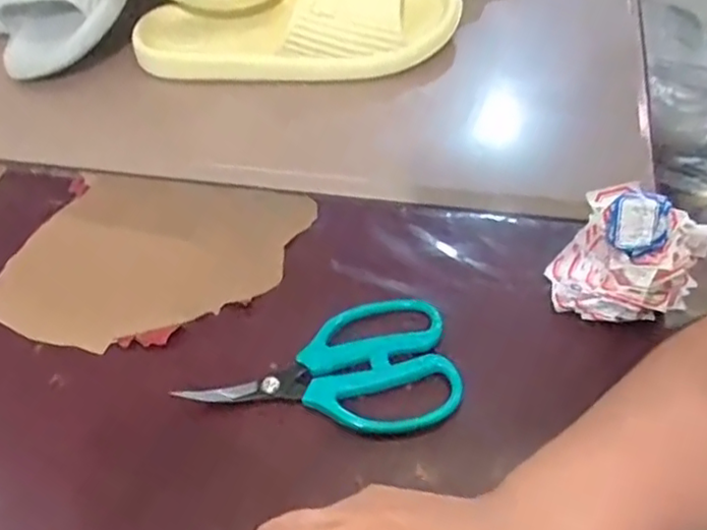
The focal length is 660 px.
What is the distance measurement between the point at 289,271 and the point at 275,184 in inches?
3.09

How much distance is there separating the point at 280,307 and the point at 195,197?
0.117 metres

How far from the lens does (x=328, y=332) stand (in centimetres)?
38.7

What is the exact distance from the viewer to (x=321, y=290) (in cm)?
42.4

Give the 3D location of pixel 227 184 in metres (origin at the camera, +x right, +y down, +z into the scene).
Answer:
(-0.090, -0.057, 0.480)

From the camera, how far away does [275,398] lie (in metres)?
0.369

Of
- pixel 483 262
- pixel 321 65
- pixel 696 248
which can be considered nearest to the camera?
pixel 696 248

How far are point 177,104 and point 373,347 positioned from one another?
1.036 ft

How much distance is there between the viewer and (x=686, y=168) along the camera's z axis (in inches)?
38.22

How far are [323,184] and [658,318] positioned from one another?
0.236 m

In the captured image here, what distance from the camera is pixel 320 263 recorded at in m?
0.435

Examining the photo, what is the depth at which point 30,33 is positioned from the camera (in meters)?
0.547

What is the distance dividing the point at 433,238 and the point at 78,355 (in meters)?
0.229

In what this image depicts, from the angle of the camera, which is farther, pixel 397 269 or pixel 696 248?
pixel 397 269

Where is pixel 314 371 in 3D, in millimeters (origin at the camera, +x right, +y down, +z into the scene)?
(-22, 60, 372)

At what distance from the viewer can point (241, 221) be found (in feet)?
1.511

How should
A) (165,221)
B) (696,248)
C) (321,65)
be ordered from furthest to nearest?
(321,65), (165,221), (696,248)

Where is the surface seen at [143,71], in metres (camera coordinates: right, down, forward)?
(-0.176, -0.162, 0.566)

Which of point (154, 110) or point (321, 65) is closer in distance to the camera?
point (321, 65)

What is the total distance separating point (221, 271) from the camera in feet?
1.442

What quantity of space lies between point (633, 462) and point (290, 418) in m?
0.179

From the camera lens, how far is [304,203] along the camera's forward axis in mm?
458

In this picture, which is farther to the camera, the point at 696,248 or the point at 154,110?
the point at 154,110
